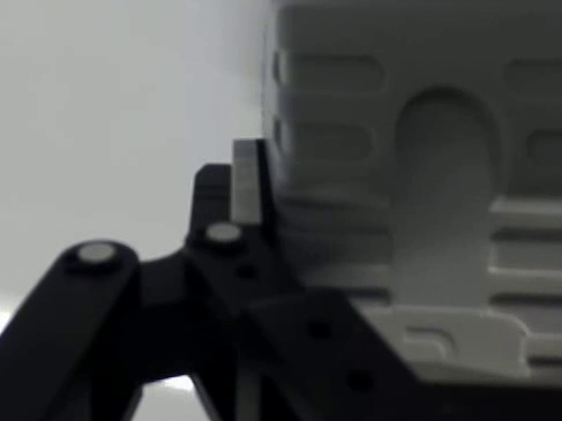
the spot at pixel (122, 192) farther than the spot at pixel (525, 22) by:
6.2 centimetres
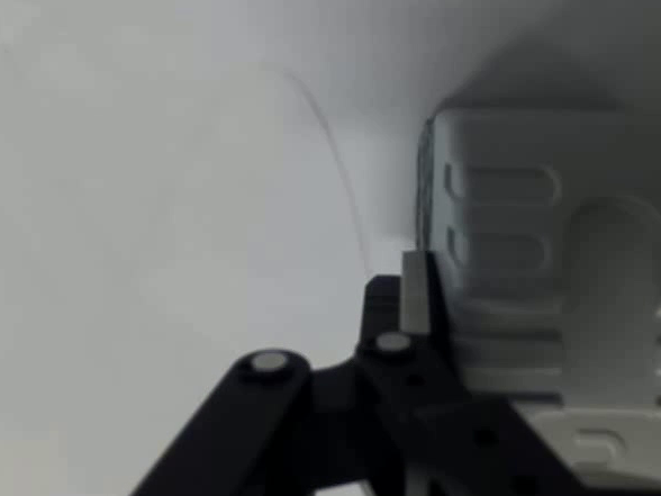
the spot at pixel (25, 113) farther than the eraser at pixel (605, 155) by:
3.3 centimetres
